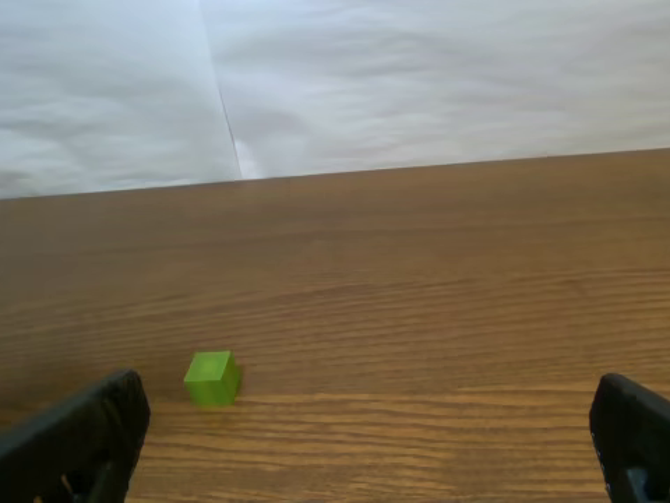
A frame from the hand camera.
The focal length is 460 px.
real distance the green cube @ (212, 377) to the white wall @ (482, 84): 46.8 cm.
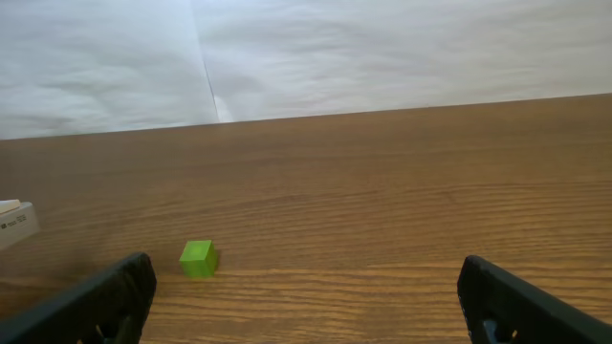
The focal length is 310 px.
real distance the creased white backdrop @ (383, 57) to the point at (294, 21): 17.4 cm.
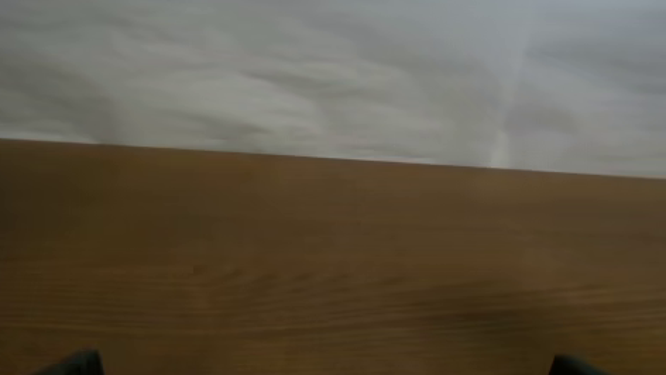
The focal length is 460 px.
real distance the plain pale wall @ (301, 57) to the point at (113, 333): 40.2 cm.
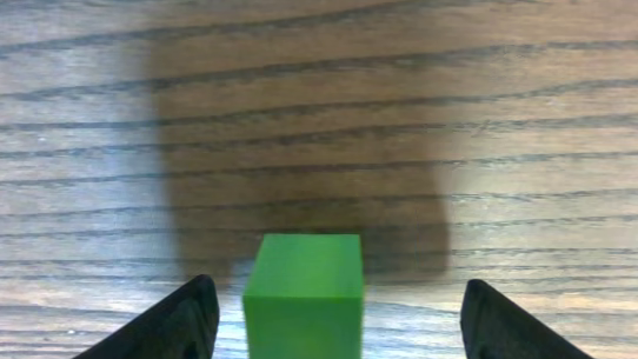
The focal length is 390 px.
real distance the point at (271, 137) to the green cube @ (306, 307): 4.5 cm.
